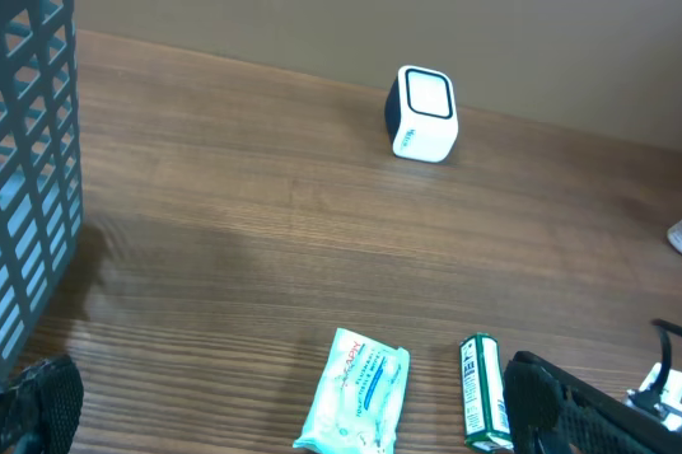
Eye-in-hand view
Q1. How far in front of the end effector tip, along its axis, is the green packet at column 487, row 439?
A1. 152 millimeters

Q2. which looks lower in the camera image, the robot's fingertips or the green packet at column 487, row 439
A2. the green packet at column 487, row 439

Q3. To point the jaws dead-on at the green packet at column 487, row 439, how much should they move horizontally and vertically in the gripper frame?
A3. 155 millimeters right and 225 millimeters down

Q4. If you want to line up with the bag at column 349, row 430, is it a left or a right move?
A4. right

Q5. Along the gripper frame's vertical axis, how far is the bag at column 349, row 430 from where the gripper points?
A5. 198 millimeters down

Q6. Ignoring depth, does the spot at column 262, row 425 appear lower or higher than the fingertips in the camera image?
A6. lower

